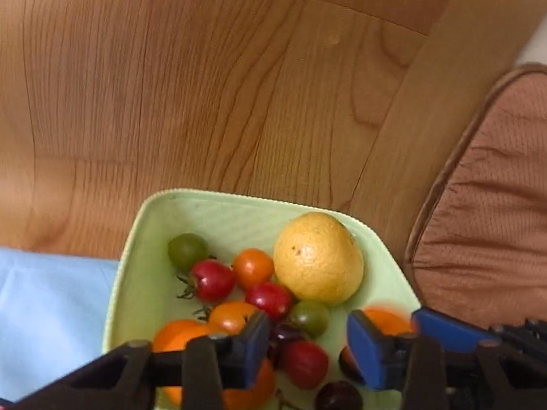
- The pale green square bowl located at <143, 241> is the target. Which way does the yellow citrus have to move in the image to reach it, right or left?
(A) left
(B) right
- A
- Which side of the brown padded chair cushion located at <524, 201> is the pale green square bowl located at <143, 241> on in the image, left or right?
(A) left
(B) right
- A
- Is the yellow citrus broader than 9 cm?
(A) Yes
(B) No
- B
- compared to the pale green square bowl located at <143, 241>, is the brown padded chair cushion located at <524, 201> closer to or farther from the camera?
(A) closer
(B) farther
- B
